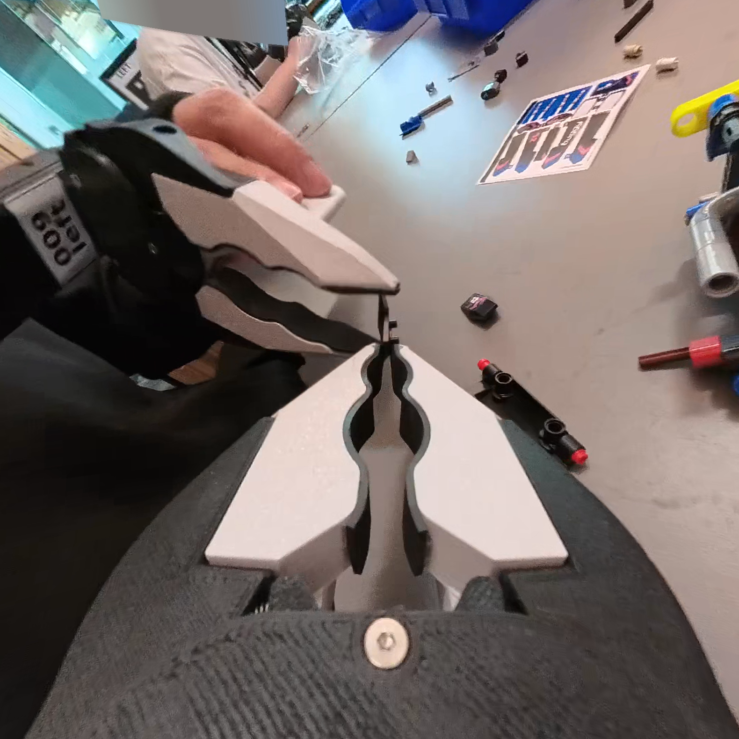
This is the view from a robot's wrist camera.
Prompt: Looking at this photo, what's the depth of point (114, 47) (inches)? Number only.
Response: 170.8

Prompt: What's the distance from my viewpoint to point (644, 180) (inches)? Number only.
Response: 7.2

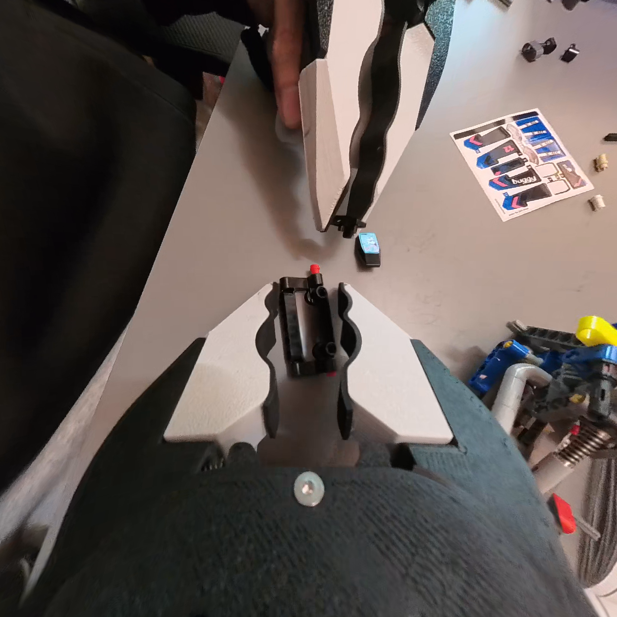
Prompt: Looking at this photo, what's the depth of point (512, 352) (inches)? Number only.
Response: 5.2

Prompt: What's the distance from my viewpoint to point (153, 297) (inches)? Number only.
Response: 5.9

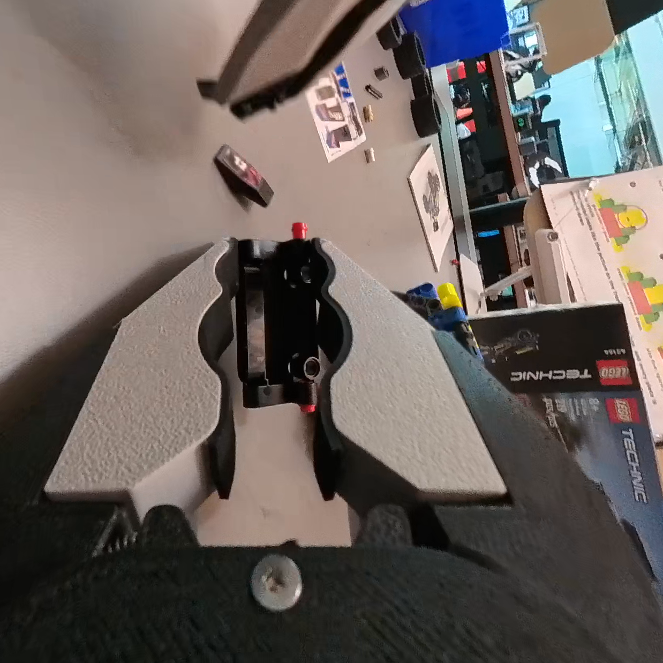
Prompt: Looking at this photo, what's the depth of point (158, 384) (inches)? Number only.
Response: 3.1

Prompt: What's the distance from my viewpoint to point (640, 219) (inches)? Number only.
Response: 20.2

